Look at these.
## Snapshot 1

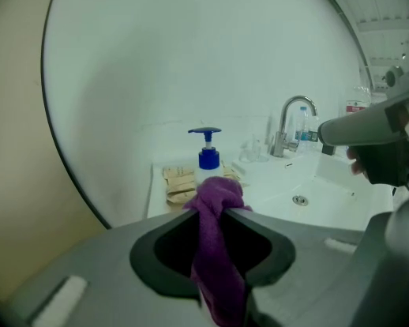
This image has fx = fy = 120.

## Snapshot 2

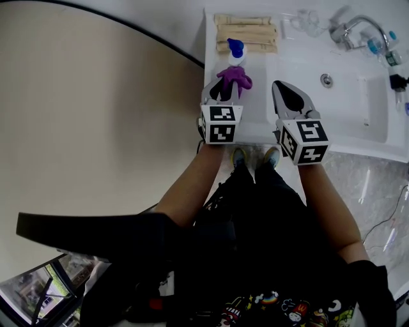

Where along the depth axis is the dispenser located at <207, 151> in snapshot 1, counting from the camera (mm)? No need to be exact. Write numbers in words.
one hundred sixty-two millimetres
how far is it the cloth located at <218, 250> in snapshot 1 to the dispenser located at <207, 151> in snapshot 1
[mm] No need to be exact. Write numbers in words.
one hundred seventeen millimetres
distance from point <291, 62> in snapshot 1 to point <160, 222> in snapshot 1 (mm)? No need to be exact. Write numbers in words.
seven hundred ninety-two millimetres
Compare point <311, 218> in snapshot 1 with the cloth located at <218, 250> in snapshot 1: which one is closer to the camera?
the cloth located at <218, 250> in snapshot 1
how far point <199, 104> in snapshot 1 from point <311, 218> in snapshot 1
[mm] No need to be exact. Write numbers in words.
five hundred sixty-five millimetres
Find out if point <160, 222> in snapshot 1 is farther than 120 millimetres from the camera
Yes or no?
no
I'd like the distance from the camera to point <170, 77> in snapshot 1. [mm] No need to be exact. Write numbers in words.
three hundred four millimetres
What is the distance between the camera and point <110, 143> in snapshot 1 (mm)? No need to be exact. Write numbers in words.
three hundred twenty-one millimetres
